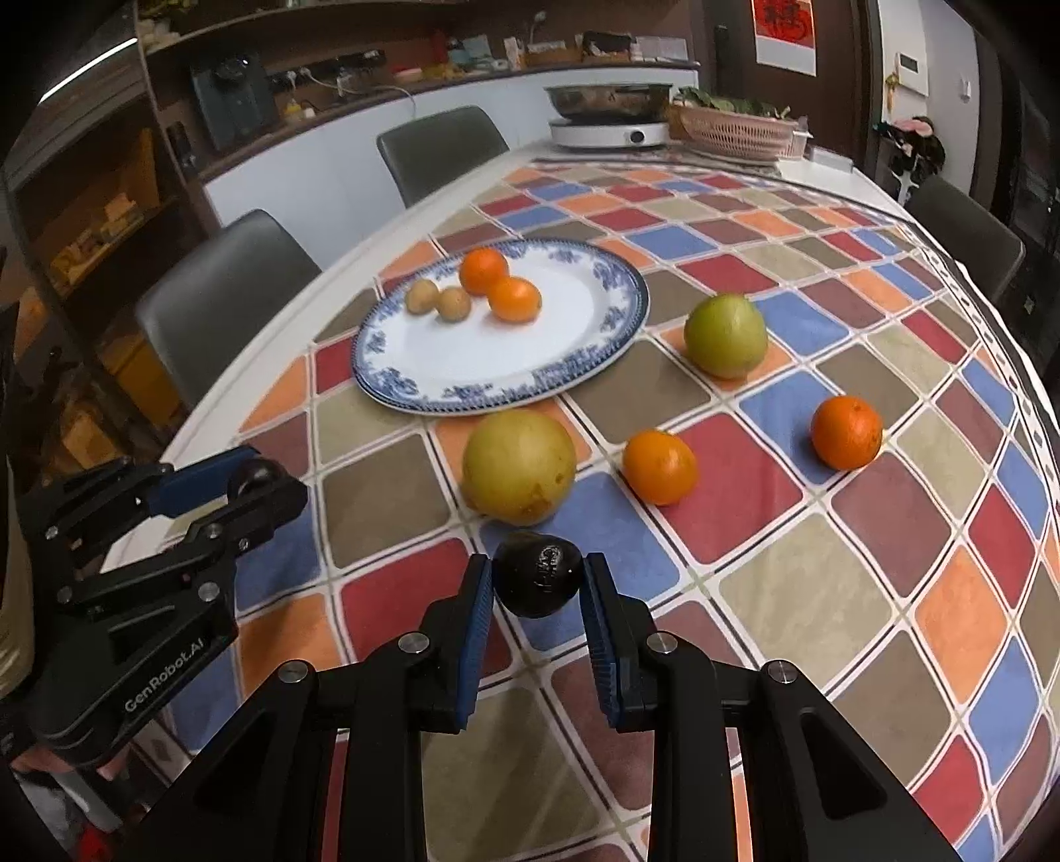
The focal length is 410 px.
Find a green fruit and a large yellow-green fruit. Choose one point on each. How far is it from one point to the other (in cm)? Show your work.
Green fruit: at (727, 339), depth ≈ 19.1 cm
Large yellow-green fruit: at (521, 465), depth ≈ 15.4 cm
Offset in the image plane ≈ 12.3 cm
Depth offset = 19.1 - 15.4 = 3.7 cm
Straight-line distance = sqrt(offset in the image plane^2 + depth offset^2) = sqrt(12.3^2 + 3.7^2) = 12.8 cm
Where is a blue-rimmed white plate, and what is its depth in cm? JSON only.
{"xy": [428, 366], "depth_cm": 26.0}
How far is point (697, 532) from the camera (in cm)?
16.8
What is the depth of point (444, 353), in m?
0.268
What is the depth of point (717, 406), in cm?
20.8
